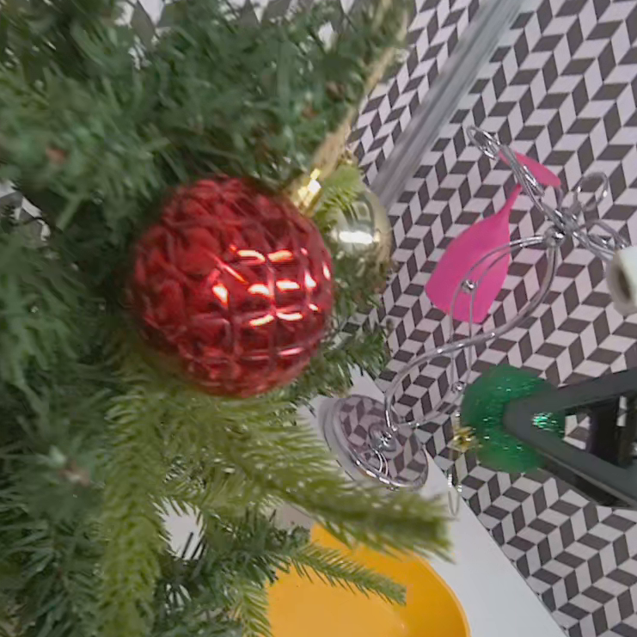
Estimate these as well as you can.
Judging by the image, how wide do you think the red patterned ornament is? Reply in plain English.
The physical width of the red patterned ornament comes out to 5.0 cm.

